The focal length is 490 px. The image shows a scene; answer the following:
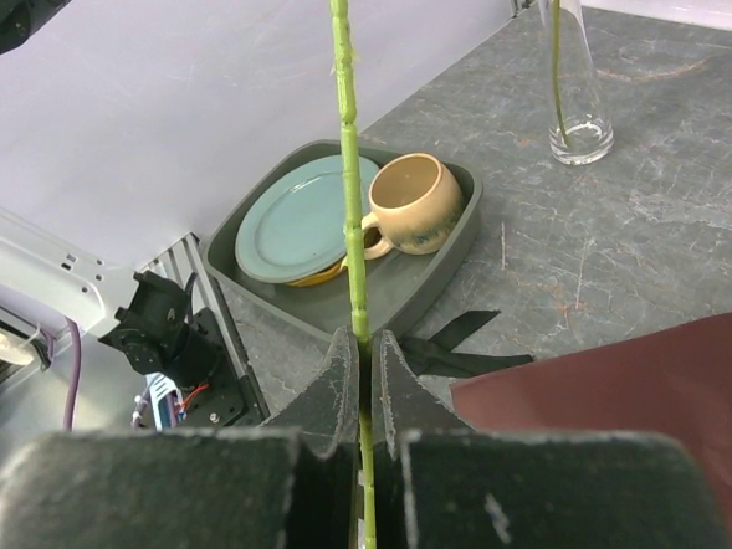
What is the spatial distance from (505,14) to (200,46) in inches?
21.71

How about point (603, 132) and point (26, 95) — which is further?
point (26, 95)

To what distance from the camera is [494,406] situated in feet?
1.32

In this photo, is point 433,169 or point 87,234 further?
point 87,234

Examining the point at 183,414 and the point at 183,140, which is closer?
the point at 183,414

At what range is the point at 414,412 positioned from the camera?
3.33 inches

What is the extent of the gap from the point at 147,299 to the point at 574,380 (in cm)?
41.8

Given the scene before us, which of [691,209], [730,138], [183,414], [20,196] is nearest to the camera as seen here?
[691,209]

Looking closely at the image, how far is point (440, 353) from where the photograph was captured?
475 mm

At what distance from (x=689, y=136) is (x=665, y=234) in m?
0.14

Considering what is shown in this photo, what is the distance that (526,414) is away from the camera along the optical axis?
0.39 meters

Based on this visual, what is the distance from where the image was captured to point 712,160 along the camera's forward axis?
1.561 feet

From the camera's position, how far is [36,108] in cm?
64.9

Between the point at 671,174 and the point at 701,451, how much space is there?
288 mm

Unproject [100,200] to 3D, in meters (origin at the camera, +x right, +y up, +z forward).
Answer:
(-0.409, 0.114, 0.749)

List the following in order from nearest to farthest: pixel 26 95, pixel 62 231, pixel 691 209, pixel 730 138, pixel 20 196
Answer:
pixel 691 209
pixel 730 138
pixel 26 95
pixel 20 196
pixel 62 231

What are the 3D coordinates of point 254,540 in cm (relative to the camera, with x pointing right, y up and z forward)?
(-0.7, -1.6, 3.0)

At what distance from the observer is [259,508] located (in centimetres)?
3.1

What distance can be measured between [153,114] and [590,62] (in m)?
0.59

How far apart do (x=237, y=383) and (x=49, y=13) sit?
40.0 cm

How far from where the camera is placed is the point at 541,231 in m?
0.52

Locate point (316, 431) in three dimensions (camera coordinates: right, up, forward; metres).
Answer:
(-0.008, -0.025, 0.076)

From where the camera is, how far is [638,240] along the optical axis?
459mm
